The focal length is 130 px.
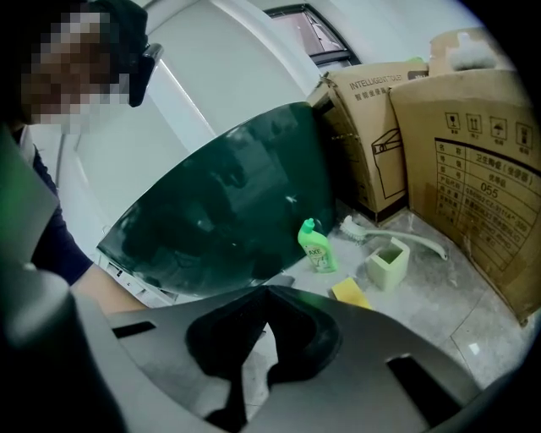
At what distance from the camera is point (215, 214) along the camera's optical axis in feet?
1.066

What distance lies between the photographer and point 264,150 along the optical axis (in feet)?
0.972

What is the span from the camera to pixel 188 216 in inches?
11.97

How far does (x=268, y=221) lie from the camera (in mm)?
391

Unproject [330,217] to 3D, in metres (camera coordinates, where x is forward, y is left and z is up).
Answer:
(0.497, -0.241, 0.011)

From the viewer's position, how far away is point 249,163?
29.9cm

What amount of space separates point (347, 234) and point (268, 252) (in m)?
0.320

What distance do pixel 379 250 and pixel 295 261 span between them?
0.323 metres

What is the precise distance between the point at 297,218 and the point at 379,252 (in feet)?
0.917

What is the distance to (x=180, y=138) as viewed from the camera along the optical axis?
705mm

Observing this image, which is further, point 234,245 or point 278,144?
point 234,245

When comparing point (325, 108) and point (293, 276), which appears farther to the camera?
point (293, 276)

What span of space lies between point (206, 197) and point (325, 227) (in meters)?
0.450

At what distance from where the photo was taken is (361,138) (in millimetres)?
276

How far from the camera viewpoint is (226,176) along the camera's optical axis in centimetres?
29.3

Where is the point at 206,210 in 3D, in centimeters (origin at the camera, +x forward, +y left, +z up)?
(31.2, 16.7, 2.7)

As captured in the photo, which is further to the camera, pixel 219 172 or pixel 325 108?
pixel 325 108

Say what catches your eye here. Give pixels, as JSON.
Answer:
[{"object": "long-handled brush", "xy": [397, 233]}]
